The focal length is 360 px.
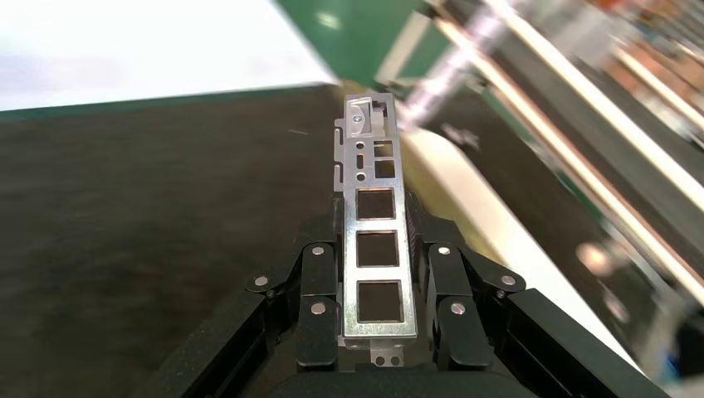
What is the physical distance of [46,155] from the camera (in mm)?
222

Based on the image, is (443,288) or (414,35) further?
(414,35)

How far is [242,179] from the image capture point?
27.3cm

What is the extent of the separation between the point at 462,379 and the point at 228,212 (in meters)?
0.217

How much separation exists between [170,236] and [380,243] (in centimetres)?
15.2

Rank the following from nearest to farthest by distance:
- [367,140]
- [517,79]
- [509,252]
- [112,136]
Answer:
1. [367,140]
2. [112,136]
3. [509,252]
4. [517,79]

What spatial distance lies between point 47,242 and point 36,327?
0.047 metres

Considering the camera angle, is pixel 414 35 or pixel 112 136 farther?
pixel 414 35

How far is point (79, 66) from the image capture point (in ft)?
1.128

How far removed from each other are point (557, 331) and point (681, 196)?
872 millimetres

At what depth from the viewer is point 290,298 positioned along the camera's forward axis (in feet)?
0.366

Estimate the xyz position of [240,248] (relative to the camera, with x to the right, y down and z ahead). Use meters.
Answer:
(-0.077, 0.031, 0.246)

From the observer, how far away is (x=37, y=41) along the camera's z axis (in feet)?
1.080

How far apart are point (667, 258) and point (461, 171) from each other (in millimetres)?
589

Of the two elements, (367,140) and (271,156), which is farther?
(271,156)

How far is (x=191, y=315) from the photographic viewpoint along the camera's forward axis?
21.4 cm

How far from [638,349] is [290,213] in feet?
4.073

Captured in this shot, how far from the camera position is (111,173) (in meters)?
0.233

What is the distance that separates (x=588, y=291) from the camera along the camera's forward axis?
3.937 ft

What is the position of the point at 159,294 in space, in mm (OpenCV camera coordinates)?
(-113, 54, 211)

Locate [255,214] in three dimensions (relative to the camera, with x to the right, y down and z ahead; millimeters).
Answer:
(-71, 8, 264)

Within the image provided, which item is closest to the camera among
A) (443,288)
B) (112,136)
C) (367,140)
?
(443,288)

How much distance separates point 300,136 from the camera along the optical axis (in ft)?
1.056
